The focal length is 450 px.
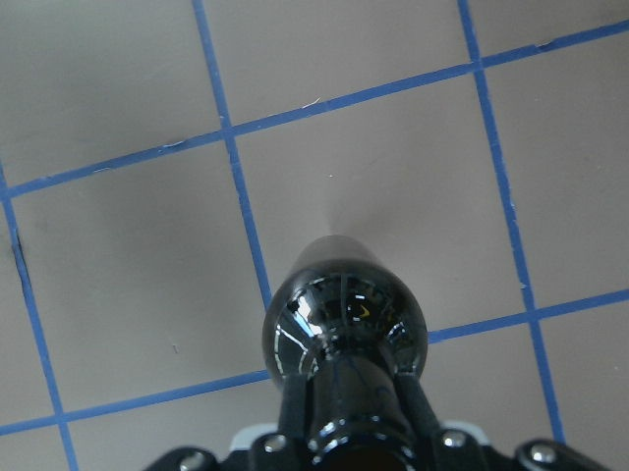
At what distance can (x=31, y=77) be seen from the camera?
454 mm

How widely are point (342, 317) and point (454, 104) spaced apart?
1.023ft

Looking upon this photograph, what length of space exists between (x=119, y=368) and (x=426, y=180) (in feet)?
1.173

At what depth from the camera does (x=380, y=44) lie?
42.5cm

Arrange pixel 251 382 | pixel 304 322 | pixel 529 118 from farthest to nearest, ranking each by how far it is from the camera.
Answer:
1. pixel 251 382
2. pixel 529 118
3. pixel 304 322

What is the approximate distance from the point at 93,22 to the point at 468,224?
415 millimetres

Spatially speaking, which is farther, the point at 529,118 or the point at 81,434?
the point at 81,434

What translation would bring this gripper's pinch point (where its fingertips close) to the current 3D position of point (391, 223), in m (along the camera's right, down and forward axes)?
(0.057, -0.069, 0.271)

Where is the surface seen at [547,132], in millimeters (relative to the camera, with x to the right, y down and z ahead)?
(209, -91, 416)

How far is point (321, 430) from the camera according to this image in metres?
0.112

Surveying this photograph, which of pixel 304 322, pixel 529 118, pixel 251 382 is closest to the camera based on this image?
pixel 304 322

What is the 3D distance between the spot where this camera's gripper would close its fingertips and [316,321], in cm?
3.4

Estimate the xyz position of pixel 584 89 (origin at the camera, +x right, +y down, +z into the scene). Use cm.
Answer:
(24.0, -13.0, 41.1)

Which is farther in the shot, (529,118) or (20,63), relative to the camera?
(20,63)

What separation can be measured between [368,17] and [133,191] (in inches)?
11.12

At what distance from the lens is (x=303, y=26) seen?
0.430 m

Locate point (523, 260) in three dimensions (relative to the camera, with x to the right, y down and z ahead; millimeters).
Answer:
(189, 26, 422)

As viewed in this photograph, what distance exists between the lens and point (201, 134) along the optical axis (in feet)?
1.452

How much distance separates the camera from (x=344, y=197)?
434 mm

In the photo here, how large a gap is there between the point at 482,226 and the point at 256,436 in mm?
354

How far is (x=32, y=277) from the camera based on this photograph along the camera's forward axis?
46.3 cm

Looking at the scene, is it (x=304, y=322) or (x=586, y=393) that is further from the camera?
(x=586, y=393)

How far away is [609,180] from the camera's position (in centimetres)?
41.3

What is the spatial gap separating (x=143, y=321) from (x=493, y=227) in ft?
1.157

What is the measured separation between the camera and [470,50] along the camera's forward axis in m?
0.418

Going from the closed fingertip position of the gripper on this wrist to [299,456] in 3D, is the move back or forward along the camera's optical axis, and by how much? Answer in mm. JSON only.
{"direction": "back", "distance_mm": 45}

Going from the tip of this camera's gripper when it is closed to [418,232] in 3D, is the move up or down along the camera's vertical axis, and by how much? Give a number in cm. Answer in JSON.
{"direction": "up", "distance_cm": 6.0}
